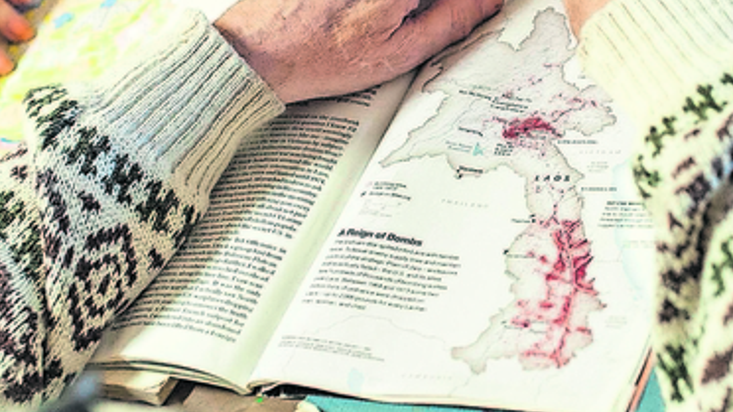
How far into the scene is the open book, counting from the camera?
52.5 centimeters.
